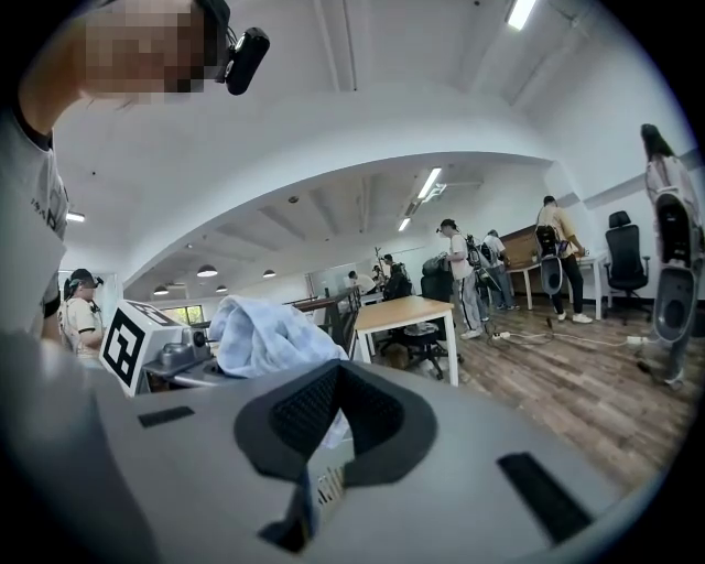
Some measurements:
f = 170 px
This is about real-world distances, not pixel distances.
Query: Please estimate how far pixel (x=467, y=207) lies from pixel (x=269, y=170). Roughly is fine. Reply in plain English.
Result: Somewhere around 4.4 m.
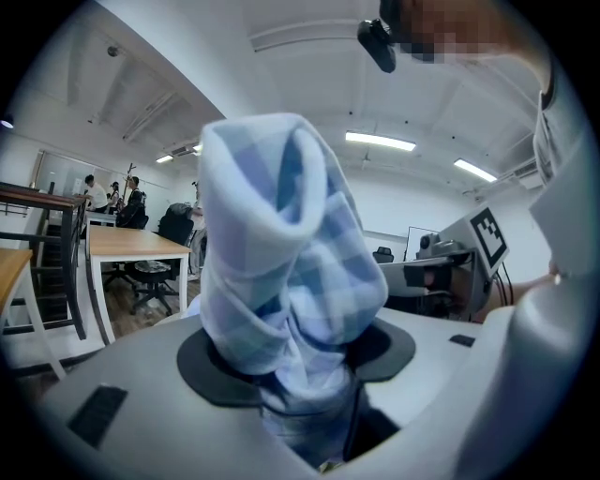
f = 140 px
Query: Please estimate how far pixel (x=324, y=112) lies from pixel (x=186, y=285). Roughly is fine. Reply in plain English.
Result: Somewhere around 3.2 m.
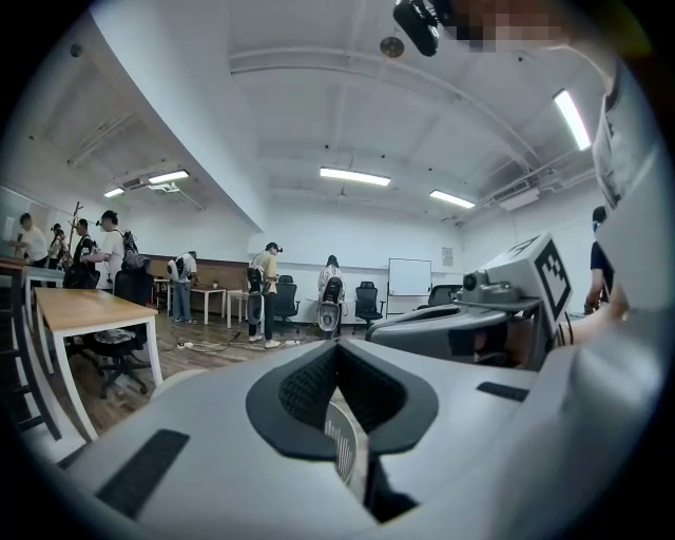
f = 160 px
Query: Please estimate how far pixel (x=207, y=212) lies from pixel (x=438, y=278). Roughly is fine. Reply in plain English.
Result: Somewhere around 6.2 m.
